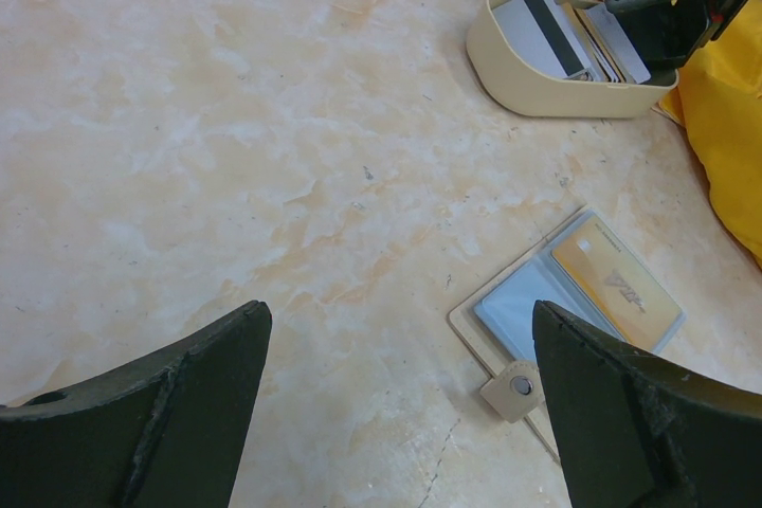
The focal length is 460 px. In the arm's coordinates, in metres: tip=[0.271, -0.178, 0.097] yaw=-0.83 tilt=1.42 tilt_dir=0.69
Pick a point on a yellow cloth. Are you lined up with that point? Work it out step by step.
Yellow cloth: at (755, 100)
Where the gripper would land if lowered straight down: (343, 383)
Offset right in the picture ≈ 0.311 m
Offset up in the picture ≈ 0.238 m
Picture right, in the arm's axes = (cos(yaw), sin(yaw)) = (cos(-0.83), sin(-0.83)) = (0.675, -0.738)
Picture up, in the arm's axes = (-sin(yaw), cos(yaw)) = (0.738, 0.675)
Move = offset right · picture right + offset up · picture up = 0.311 · (0.675, -0.738) + 0.238 · (0.738, 0.675) = (0.386, -0.069) m
Target = tip + move = (0.271, -0.178) + (0.386, -0.069) = (0.657, -0.247) m
Distance to move = √(0.386² + (-0.069)²) = 0.392 m
Lined up (within 0.02 m)? 0.392 ≥ 0.02, so no
